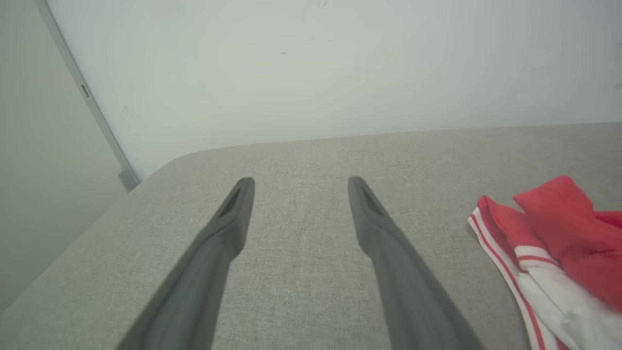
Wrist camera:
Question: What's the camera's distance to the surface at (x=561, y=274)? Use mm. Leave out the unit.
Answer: 172

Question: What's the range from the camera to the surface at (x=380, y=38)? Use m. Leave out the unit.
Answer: 0.560

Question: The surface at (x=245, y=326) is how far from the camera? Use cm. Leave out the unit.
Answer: 19.4

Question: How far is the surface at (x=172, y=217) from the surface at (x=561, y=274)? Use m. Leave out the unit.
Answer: 0.417

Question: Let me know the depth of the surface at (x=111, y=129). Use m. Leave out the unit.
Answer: 0.774

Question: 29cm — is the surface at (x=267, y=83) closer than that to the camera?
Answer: No.

